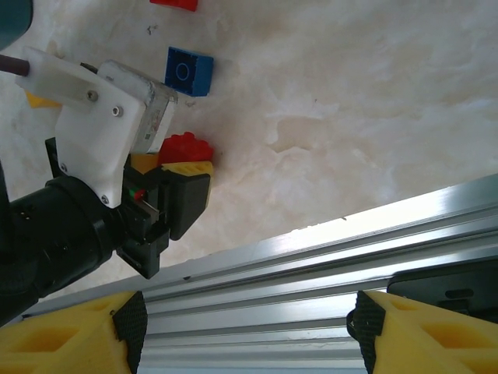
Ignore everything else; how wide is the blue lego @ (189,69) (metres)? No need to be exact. Something like 0.04 m.
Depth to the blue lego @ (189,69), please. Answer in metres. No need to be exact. It's roughly 0.24 m from the lens.
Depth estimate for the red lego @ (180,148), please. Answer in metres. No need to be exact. The camera is 0.26 m from the red lego @ (180,148).
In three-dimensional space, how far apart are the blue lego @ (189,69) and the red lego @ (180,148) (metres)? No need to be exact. About 0.06 m apart.
